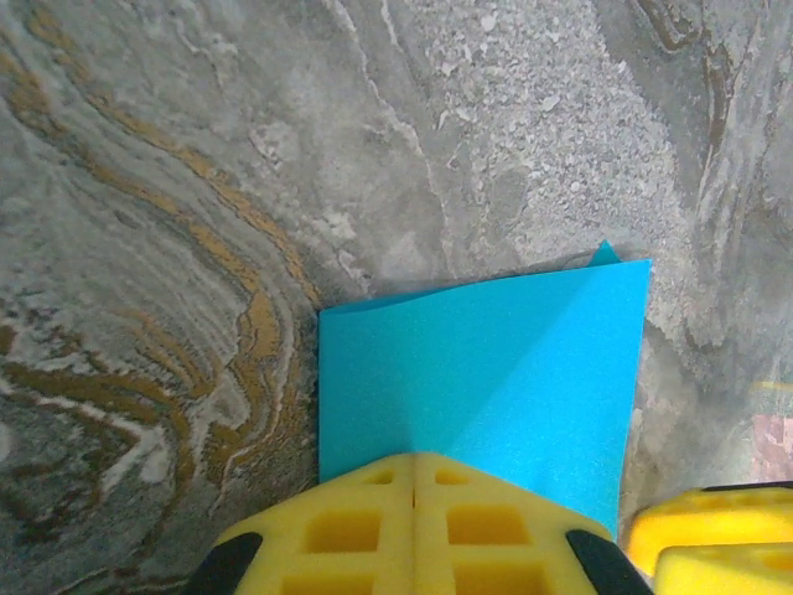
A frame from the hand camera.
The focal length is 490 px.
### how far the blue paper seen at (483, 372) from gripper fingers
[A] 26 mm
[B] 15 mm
[A] 26 mm

